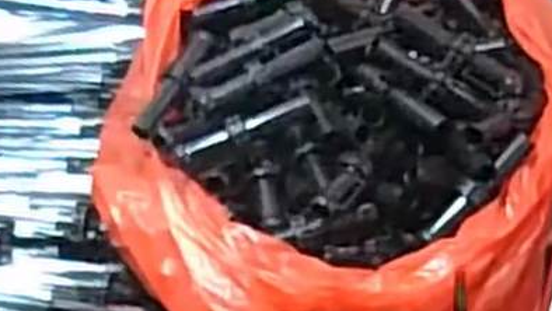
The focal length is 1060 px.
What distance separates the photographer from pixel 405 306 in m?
0.49

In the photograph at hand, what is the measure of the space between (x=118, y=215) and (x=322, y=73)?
5.09 inches

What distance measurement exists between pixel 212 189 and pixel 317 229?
59 millimetres

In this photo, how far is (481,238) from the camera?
1.623 ft

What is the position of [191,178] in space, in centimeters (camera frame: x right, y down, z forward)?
(-4.2, 1.2, 53.7)

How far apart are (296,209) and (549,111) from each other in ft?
0.45

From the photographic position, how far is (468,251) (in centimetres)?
49.4

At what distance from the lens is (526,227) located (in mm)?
502

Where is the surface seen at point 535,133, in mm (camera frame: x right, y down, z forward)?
(130, -11, 523)

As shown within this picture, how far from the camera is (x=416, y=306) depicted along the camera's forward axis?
0.49m

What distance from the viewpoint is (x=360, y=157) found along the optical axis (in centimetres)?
52.5

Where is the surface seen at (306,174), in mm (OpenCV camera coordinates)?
(16, 10, 547)

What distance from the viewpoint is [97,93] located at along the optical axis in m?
0.65

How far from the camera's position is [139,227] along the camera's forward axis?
1.753 ft

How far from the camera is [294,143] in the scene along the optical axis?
55.3 centimetres
